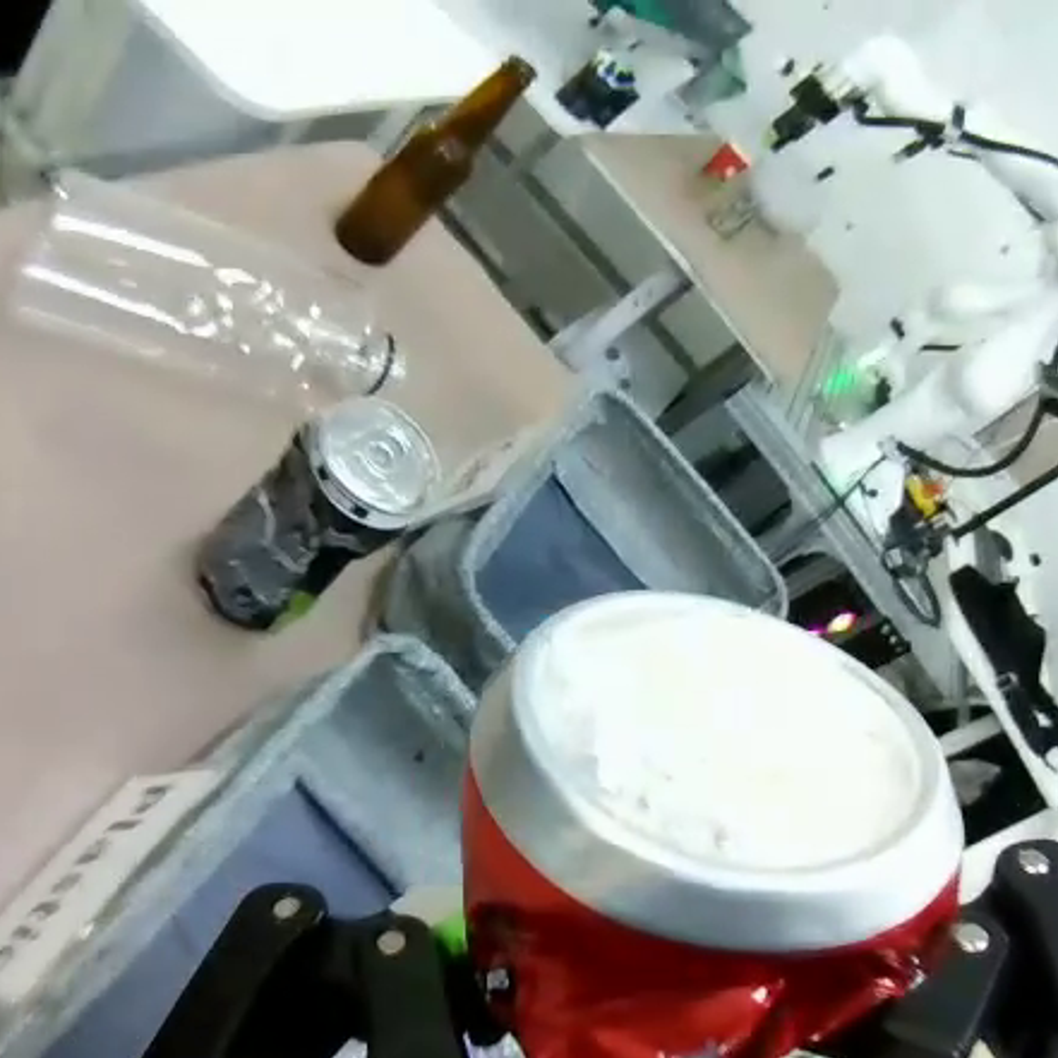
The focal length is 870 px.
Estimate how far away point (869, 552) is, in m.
1.52
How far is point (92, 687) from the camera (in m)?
0.35
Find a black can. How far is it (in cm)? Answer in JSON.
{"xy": [356, 473], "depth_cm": 32.8}
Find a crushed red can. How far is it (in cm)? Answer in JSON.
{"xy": [713, 826], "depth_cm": 8.4}
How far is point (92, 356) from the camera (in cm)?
42.2
